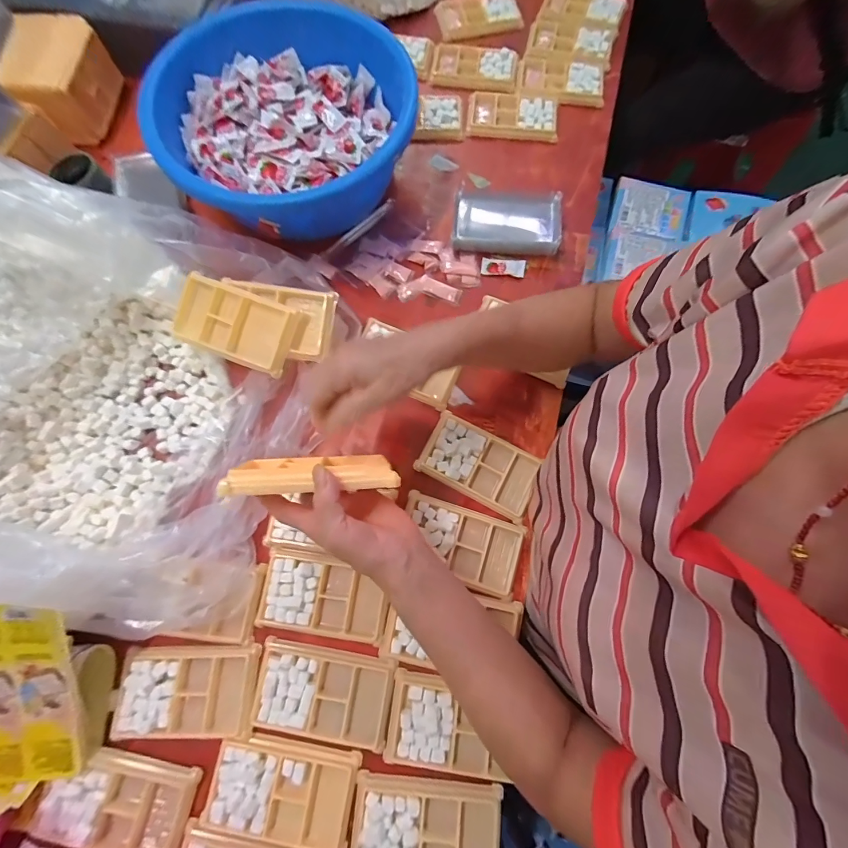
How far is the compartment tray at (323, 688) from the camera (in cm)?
37.9
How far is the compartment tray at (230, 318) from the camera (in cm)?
42.3
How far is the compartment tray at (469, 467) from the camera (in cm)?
43.7
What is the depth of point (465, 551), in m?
0.40
